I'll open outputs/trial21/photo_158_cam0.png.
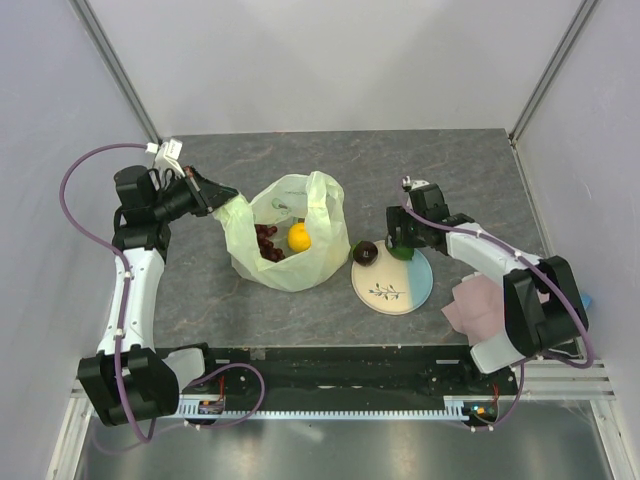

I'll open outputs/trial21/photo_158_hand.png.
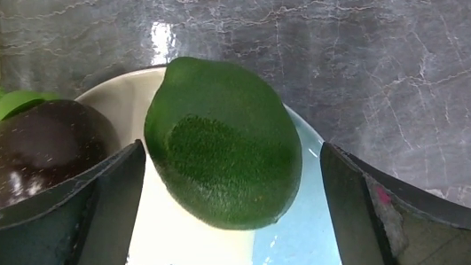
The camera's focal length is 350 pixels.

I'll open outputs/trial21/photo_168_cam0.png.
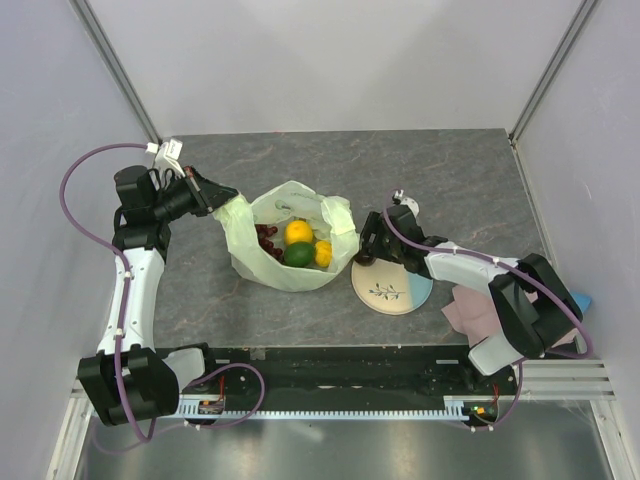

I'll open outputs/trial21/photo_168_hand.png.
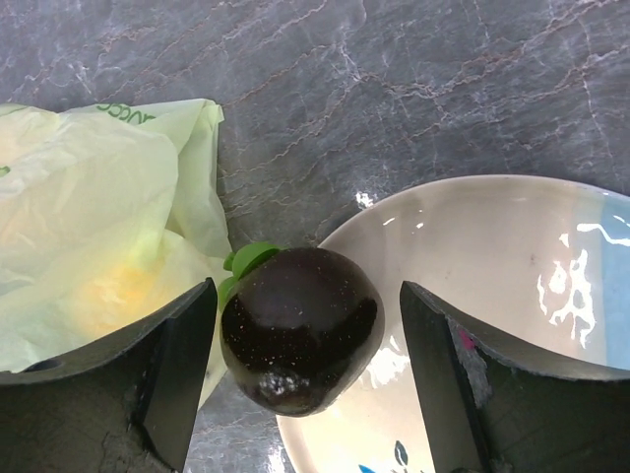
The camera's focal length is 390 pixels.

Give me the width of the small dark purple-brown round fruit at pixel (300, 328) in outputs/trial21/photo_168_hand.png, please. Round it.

6 centimetres or so.

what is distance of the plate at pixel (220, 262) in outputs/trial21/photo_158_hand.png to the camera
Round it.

The plate at pixel (220, 262) in outputs/trial21/photo_158_hand.png sits about 22 centimetres away.

